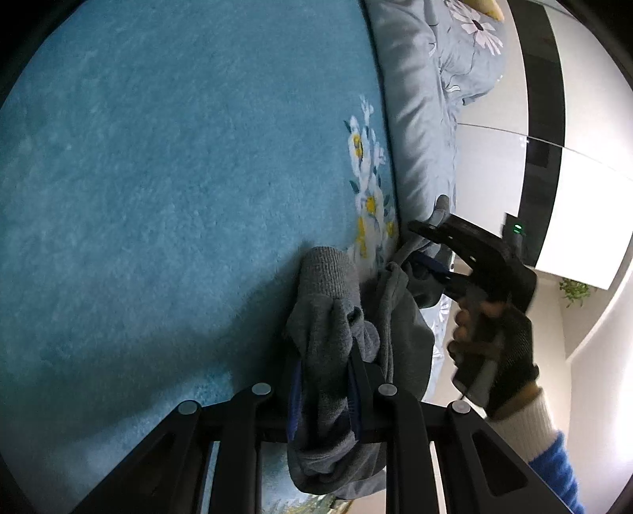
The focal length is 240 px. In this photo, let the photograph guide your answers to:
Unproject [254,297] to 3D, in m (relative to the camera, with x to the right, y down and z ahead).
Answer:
(-0.032, 0.010, 0.119)

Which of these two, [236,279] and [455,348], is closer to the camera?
[236,279]

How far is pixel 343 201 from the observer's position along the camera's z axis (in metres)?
0.179

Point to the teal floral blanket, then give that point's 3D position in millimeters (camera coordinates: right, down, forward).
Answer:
(158,158), at (-55, -41, 65)

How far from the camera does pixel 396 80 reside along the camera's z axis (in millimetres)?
198

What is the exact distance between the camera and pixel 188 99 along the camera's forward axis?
0.215 ft

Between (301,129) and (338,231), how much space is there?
8.2 cm

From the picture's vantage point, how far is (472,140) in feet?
2.968

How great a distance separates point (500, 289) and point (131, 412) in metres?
0.261

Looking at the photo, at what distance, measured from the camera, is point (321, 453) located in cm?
9.7

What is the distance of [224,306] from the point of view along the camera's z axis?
10.4 cm

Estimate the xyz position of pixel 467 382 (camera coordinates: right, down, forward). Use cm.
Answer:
(13.1, 9.2, 17.2)

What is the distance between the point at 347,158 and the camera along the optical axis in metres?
0.174

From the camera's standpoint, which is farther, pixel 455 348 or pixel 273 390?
pixel 455 348

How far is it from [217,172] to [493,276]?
21.8cm

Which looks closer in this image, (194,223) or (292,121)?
(194,223)

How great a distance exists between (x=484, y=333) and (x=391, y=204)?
0.185m

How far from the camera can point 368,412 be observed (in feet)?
0.222
